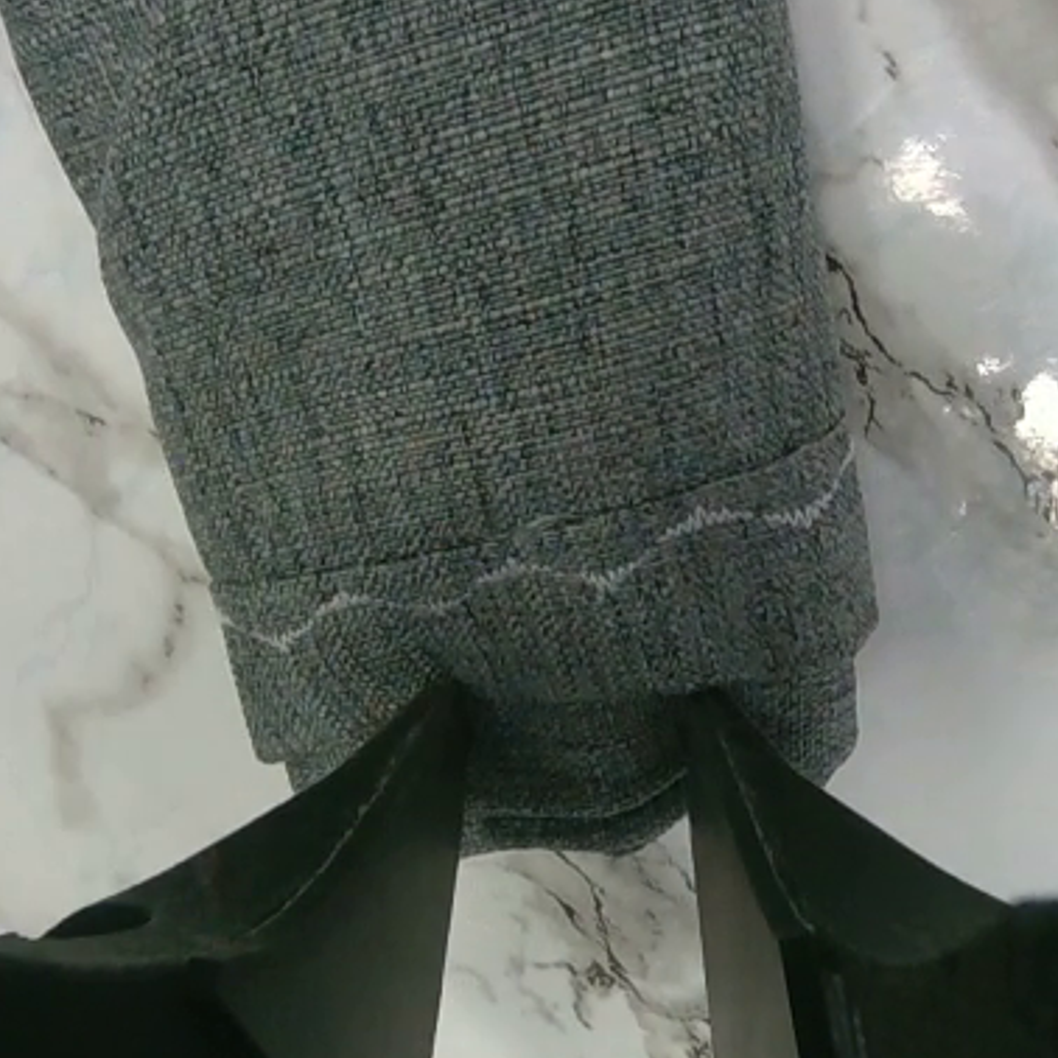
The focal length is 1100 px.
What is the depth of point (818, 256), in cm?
13.0
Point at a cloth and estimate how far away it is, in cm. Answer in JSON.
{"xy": [432, 166], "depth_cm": 11.5}
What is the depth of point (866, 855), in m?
0.087
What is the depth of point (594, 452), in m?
0.124
